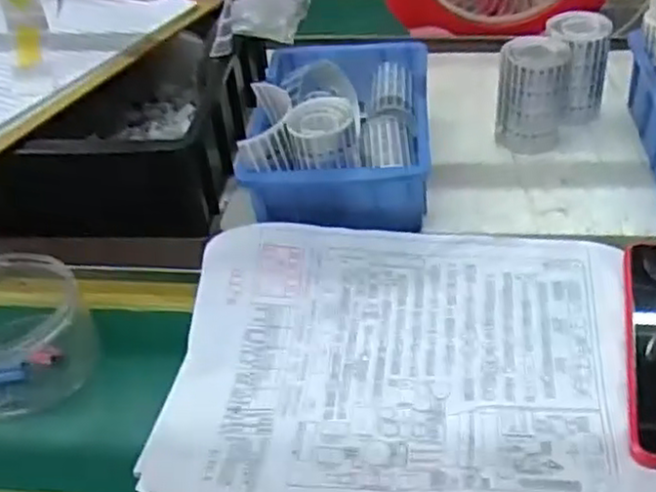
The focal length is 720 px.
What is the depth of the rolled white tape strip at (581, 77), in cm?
59.5
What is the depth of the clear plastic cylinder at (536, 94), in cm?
57.8
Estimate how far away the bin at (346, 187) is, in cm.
55.4
